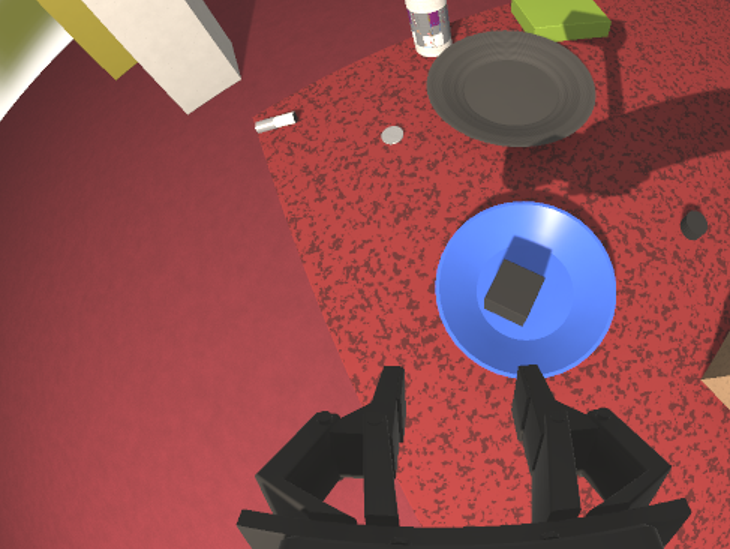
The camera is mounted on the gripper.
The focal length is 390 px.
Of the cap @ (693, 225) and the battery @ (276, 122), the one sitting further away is the battery.
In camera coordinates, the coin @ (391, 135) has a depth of 392 millimetres.
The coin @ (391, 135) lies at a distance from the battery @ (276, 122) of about 142 millimetres.
